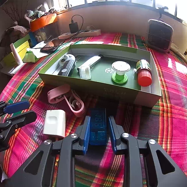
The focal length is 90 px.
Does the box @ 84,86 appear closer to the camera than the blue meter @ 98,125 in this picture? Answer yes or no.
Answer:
No
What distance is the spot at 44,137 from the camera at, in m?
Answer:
0.117 meters from the camera.
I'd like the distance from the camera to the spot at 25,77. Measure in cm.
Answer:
24.4 centimeters or so.
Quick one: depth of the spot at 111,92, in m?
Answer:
0.134 meters, roughly.
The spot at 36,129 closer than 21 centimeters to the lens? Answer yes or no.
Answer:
Yes
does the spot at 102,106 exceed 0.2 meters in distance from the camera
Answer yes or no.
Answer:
No
